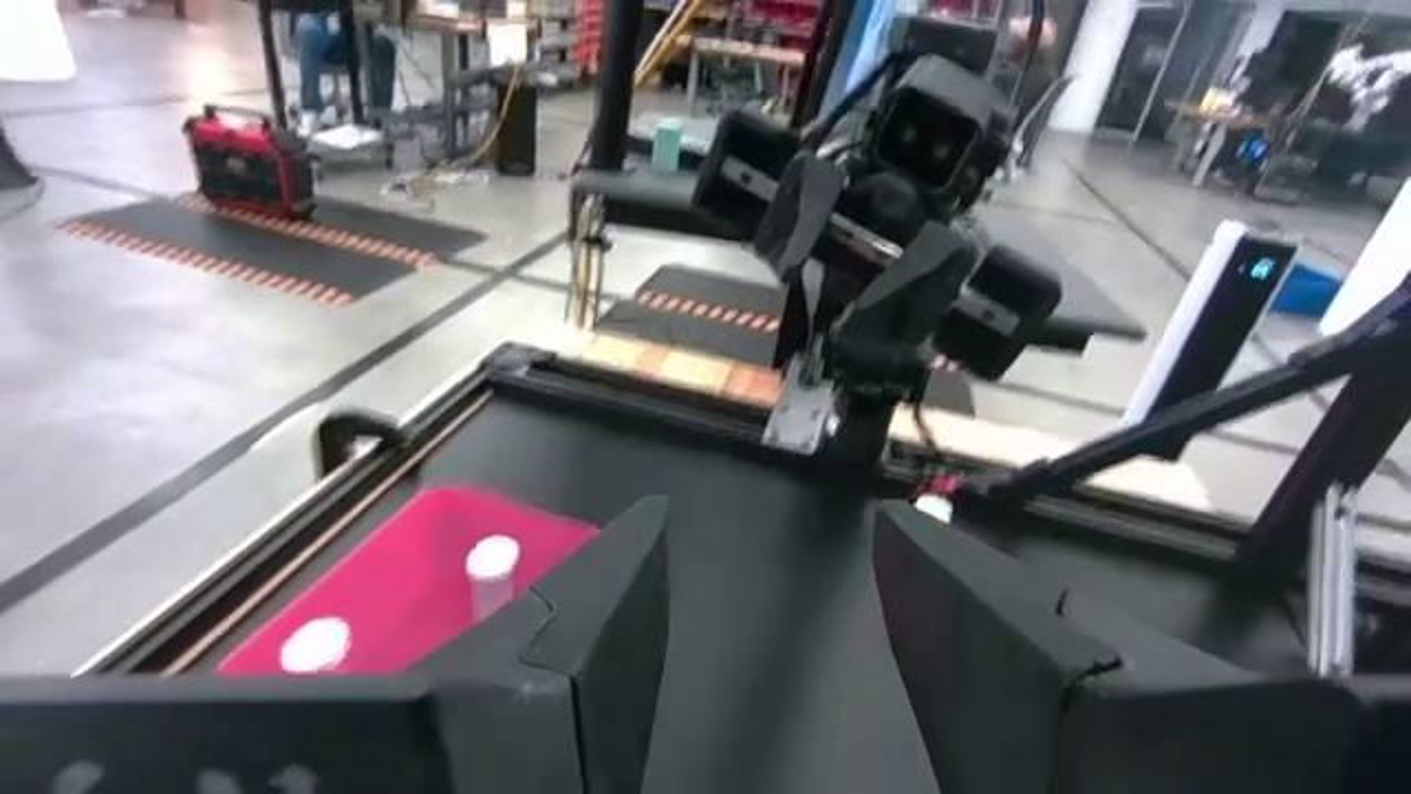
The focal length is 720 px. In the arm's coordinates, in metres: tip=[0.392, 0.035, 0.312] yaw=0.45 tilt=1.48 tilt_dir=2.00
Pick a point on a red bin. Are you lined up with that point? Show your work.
Red bin: pixel (422, 583)
Going straight down, the gripper lands: below the picture
Gap right in the picture ≈ -0.165 m
Gap up in the picture ≈ 0.289 m
Picture right, in the arm's axes = (cos(yaw), sin(yaw)) = (cos(0.45), sin(0.45)) = (0.900, 0.435)
Picture up, in the arm's axes = (-sin(yaw), cos(yaw)) = (-0.435, 0.900)
Move = gap right · picture right + gap up · picture up = -0.165 · (0.900, 0.435) + 0.289 · (-0.435, 0.900) = (-0.274, 0.188) m
Goal = tip + move = (0.392, 0.035) + (-0.274, 0.188) = (0.118, 0.223) m
Distance to move = √((-0.274)² + 0.188²) = 0.332 m
Lined up (within 0.02 m)? 0.332 ≥ 0.02, so no
